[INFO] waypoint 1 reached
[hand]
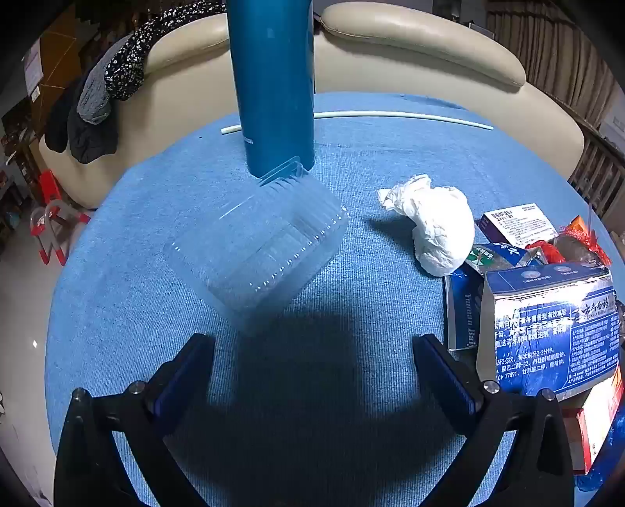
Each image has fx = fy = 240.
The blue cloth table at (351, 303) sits 130 mm from the camera.
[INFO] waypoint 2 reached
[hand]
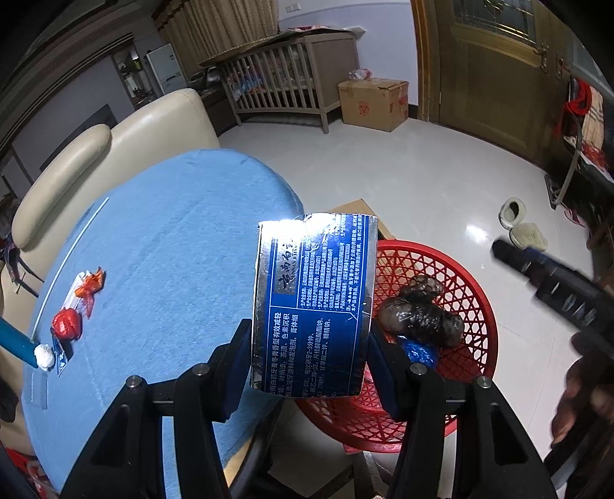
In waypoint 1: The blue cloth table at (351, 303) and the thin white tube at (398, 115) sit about 347 mm from each other.
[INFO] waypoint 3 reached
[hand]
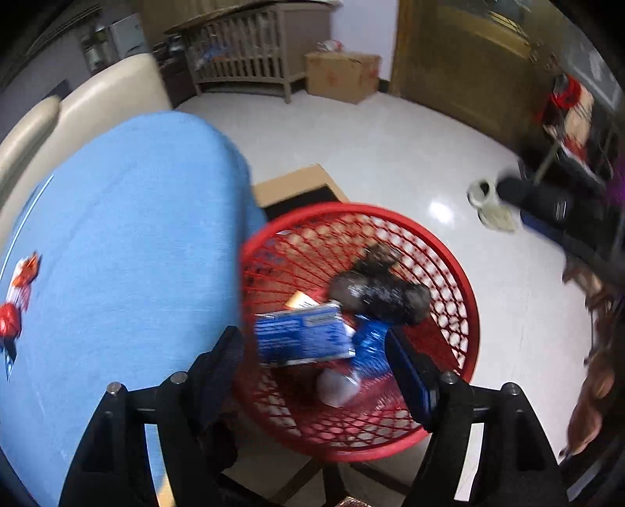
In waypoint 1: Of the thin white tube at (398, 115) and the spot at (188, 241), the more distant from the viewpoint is the thin white tube at (398, 115).
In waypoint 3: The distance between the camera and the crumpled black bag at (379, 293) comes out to 258 mm.
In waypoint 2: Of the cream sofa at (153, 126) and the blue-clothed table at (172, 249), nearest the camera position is the blue-clothed table.
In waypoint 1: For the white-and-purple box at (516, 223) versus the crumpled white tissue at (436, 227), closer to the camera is the crumpled white tissue.
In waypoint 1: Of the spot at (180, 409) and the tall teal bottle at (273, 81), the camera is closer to the spot at (180, 409).
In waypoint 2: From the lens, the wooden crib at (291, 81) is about 1481 mm away.
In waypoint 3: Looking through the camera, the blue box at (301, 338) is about 231 mm away.
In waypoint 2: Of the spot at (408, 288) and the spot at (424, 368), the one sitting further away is the spot at (408, 288).
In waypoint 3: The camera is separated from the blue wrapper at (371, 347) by 248 mm.
